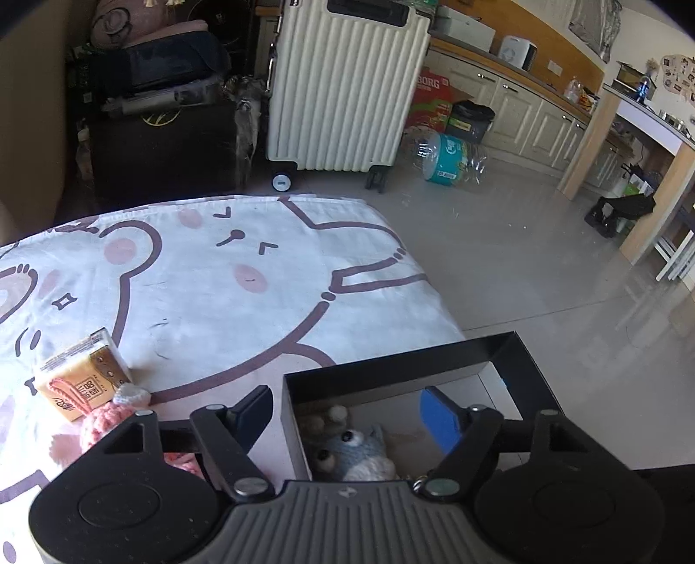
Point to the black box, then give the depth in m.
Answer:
[528, 369], 0.244 m

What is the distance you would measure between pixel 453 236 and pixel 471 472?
822 millimetres

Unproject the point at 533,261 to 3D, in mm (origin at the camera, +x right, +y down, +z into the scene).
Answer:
(547, -166, 830)

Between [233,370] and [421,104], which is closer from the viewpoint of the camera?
[233,370]

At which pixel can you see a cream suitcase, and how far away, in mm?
[343, 83], 610 mm

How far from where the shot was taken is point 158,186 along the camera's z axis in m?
0.60

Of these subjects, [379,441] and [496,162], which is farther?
[496,162]

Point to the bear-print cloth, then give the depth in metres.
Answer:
(209, 295), 0.305 metres

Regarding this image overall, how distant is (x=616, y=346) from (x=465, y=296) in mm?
527

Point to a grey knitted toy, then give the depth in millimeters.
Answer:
(354, 451), 181 millimeters

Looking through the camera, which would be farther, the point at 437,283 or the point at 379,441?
the point at 437,283

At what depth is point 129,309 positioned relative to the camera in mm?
272

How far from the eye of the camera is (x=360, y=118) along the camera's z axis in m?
0.70

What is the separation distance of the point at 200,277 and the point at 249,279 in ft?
0.17

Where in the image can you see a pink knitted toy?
(111, 419)

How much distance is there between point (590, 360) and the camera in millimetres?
621

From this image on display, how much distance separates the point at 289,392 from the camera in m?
0.20

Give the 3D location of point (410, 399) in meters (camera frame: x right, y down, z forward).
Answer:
(0.055, 0.071, 0.271)

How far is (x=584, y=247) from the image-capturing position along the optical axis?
103.4 centimetres

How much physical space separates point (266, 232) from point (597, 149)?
182.6cm

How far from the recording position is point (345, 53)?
0.55 metres

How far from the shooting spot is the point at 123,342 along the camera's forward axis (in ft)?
0.81

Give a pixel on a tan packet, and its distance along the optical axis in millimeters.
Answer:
(83, 375), 178 millimeters
